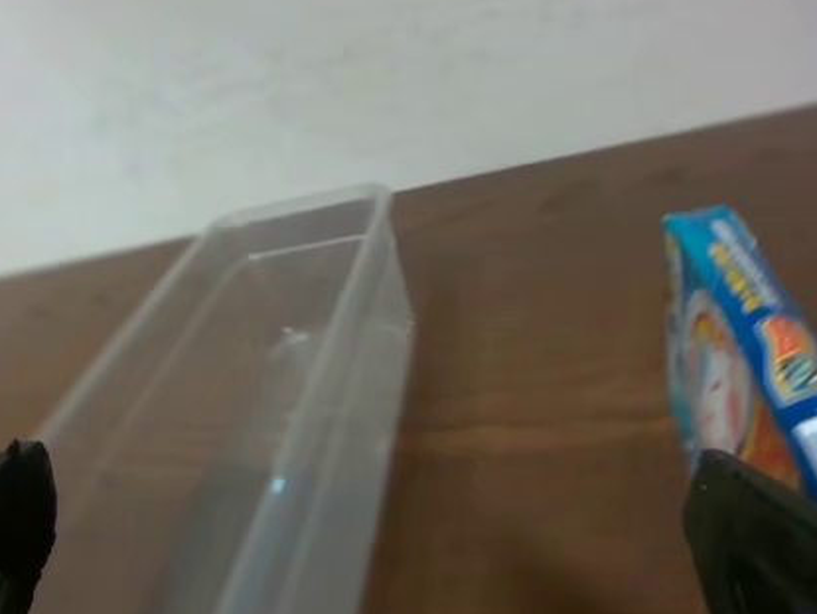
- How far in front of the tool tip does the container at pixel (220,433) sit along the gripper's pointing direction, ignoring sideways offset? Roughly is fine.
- 0.24 meters.
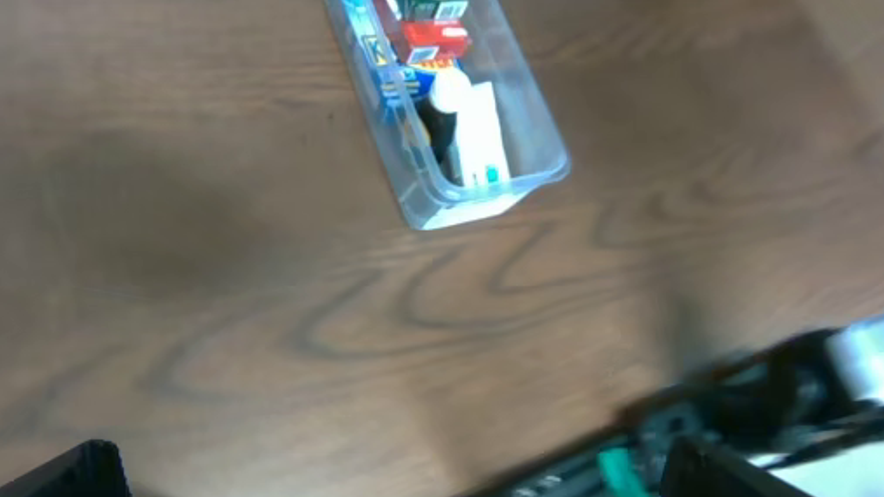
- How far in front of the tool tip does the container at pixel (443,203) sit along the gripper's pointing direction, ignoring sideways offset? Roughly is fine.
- 0.37 meters.
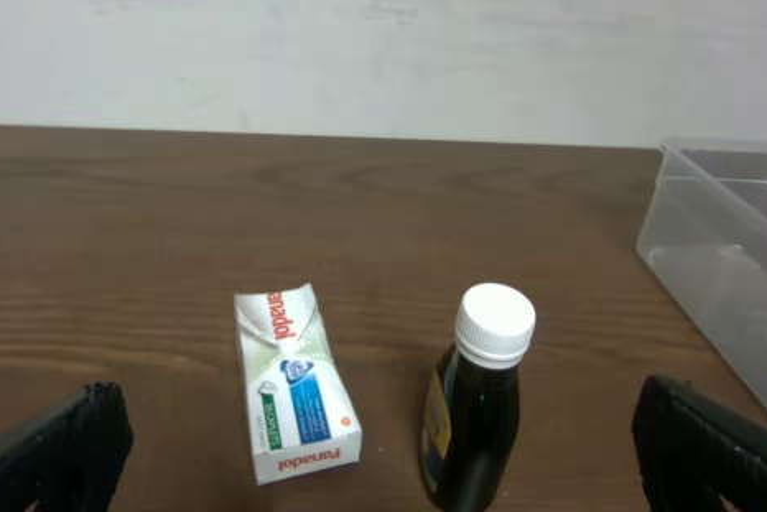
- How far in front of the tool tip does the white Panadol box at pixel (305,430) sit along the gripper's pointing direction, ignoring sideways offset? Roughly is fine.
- 0.11 meters.
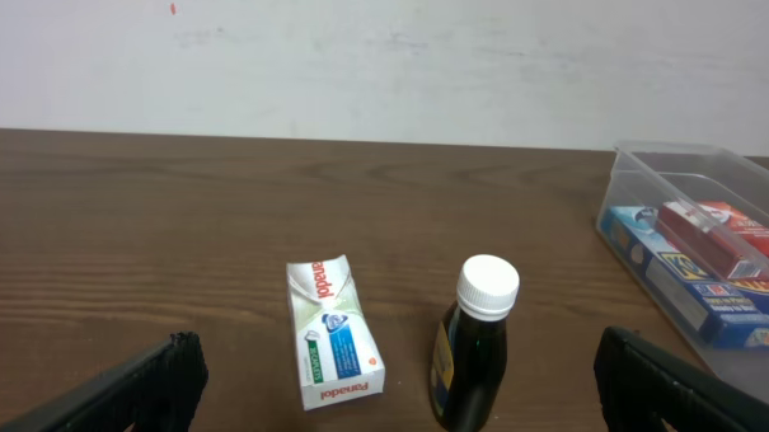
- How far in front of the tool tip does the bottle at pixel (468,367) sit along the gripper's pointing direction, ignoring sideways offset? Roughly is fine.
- 0.09 meters.
